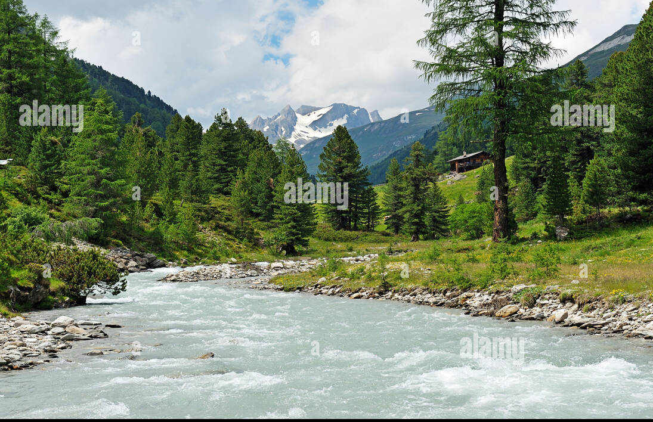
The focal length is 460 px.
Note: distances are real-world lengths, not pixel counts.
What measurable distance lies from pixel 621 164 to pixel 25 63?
6698 cm

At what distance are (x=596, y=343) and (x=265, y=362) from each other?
9799mm

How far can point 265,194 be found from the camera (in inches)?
2881

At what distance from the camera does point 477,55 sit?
92.5 feet

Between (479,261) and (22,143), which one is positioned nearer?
(479,261)

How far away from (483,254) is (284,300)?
12.5m

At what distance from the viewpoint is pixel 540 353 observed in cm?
1263

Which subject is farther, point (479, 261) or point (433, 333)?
point (479, 261)

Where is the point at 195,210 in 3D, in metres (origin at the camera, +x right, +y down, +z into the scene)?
(-18.35, -0.02, 63.61)

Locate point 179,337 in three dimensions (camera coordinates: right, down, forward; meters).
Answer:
(-5.29, 4.53, 16.13)

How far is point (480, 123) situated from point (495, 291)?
12.1 m

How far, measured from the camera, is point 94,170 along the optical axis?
45.6 meters

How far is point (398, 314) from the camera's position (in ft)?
64.7

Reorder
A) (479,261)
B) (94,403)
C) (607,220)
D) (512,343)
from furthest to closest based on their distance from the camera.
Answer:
1. (607,220)
2. (479,261)
3. (512,343)
4. (94,403)

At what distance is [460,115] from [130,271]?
3158 centimetres

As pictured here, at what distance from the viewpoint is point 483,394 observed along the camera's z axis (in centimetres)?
950

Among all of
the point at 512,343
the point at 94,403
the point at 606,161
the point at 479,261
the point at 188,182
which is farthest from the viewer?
the point at 188,182

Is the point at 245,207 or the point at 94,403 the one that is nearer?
the point at 94,403

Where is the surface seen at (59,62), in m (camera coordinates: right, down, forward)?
(-38.26, -21.23, 65.10)

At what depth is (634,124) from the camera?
1264 inches

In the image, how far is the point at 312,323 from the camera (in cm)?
1810

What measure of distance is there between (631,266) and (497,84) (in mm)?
13292

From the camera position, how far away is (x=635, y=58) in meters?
34.7
